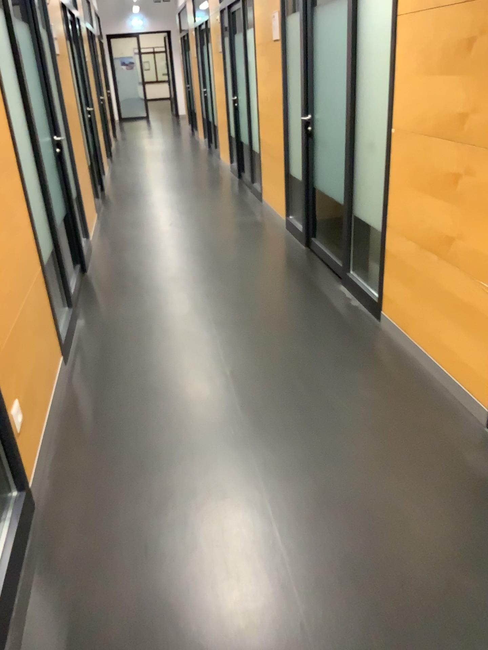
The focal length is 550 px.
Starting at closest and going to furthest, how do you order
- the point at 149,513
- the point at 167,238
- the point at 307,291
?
the point at 149,513 < the point at 307,291 < the point at 167,238

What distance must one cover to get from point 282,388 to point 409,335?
75 cm

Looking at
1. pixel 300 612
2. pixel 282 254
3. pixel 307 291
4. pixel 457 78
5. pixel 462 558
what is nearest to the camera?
pixel 300 612

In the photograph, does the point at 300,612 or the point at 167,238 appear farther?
the point at 167,238

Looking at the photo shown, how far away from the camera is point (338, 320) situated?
10.7 feet

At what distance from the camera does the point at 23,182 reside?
2.35 m

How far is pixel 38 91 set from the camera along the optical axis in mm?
3451

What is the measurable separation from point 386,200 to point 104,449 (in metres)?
1.87

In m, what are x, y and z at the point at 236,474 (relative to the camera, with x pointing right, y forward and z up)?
(-0.02, 2.07, -0.60)

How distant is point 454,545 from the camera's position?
171 cm

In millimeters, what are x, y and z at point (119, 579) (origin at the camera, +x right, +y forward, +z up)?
(-379, 1677, -803)

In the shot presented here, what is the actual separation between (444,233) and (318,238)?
2319 millimetres

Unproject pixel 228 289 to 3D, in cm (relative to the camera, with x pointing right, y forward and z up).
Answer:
(-10, 380, 20)

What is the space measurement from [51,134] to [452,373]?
2.92 metres

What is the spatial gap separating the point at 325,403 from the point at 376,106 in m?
1.61

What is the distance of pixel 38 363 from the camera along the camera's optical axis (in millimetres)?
2121

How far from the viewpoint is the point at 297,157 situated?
473 centimetres

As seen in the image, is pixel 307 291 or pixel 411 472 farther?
pixel 307 291

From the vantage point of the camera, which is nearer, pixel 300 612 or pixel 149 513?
pixel 300 612

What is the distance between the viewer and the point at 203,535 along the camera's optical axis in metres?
1.81

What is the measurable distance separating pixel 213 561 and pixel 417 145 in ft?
6.35

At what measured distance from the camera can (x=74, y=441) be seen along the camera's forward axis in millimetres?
2324

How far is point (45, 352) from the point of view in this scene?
220 centimetres
